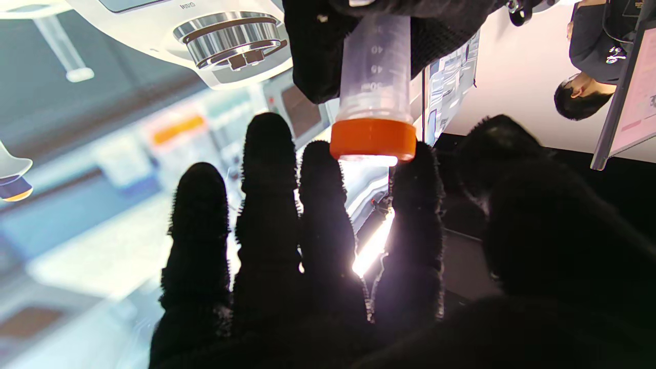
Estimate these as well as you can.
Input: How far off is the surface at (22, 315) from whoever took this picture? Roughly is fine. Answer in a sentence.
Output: The camera is 45 centimetres from the surface at (22, 315).
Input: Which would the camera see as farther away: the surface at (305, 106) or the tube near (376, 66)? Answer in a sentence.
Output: I'd go with the surface at (305, 106).
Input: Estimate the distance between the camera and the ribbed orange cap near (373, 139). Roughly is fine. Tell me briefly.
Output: About 10 centimetres.
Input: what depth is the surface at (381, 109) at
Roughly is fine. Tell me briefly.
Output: 10 centimetres from the camera.
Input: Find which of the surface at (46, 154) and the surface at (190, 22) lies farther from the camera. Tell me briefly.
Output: Probably the surface at (190, 22).
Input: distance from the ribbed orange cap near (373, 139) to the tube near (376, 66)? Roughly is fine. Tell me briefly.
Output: About 3 centimetres, straight-line.
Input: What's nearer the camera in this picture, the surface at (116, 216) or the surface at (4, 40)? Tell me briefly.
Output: The surface at (4, 40), it seems.
